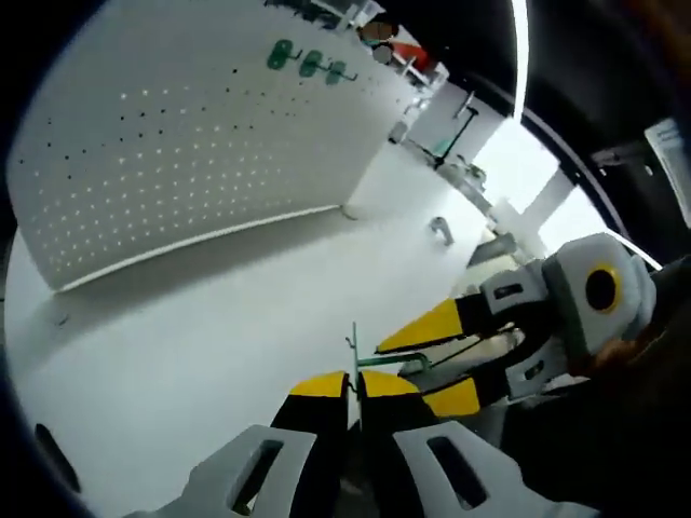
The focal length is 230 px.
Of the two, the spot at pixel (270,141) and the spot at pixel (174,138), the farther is the spot at pixel (270,141).
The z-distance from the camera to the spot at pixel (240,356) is 26.4 centimeters.
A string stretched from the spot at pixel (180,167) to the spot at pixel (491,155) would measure 567.2 centimeters.
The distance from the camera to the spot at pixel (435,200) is 113.9 centimeters.
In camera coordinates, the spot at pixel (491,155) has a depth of 405.5 centimeters.
